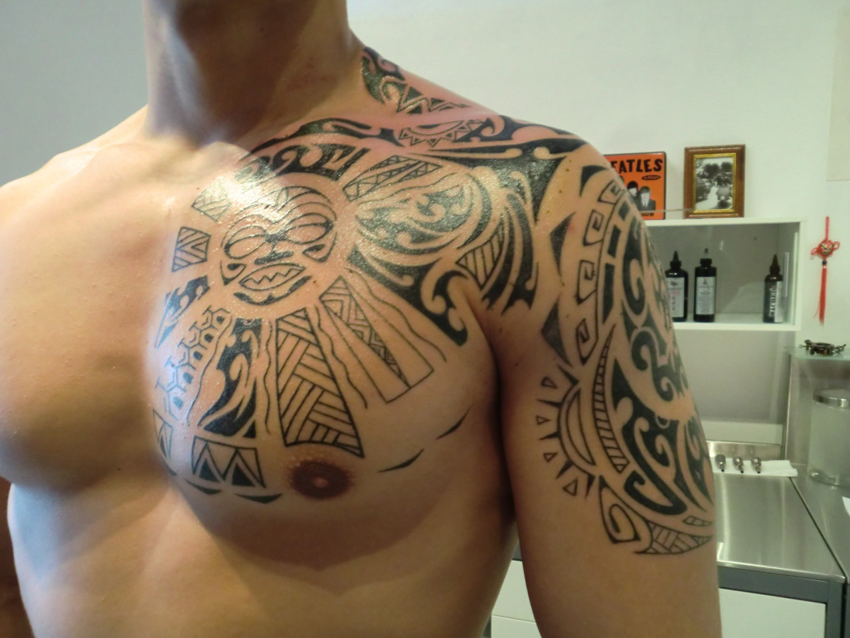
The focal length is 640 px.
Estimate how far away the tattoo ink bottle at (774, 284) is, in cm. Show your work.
Endpoints: (775, 254), (774, 323)
Real size ~ 17.8 cm
Size in the image = sqrt((775 - 774)**2 + (323 - 254)**2) = 69 px
Depth = focal length * real size / size in the image = 640 * 17.8 / 69 = 165.1 cm
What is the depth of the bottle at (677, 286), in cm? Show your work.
Endpoints: (674, 251), (680, 321)
Real size ~ 19.0 cm
Size in the image = sqrt((680 - 674)**2 + (321 - 251)**2) = 70 px
Depth = focal length * real size / size in the image = 640 * 19.0 / 70 = 173.7 cm
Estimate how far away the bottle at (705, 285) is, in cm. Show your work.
Endpoints: (706, 248), (703, 322)
Real size ~ 19.5 cm
Size in the image = sqrt((706 - 703)**2 + (322 - 248)**2) = 74 px
Depth = focal length * real size / size in the image = 640 * 19.5 / 74 = 168.6 cm
